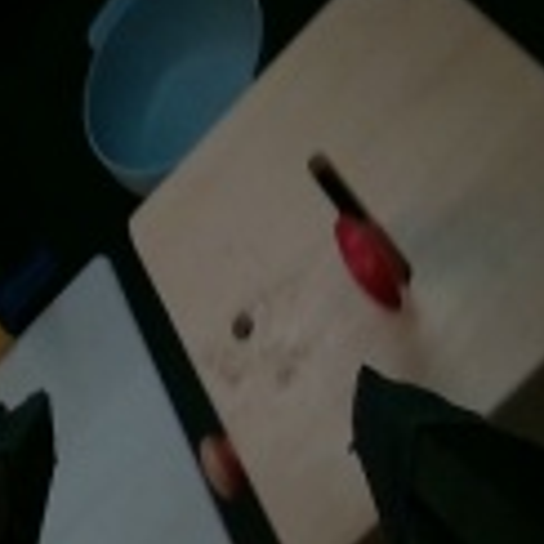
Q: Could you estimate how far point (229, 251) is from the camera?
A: Around 29cm.
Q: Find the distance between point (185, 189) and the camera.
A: 32cm.
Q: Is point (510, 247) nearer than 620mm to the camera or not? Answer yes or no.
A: yes
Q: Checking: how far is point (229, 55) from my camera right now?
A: About 47cm.
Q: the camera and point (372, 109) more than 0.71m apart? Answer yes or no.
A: no
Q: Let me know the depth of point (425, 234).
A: Around 27cm.
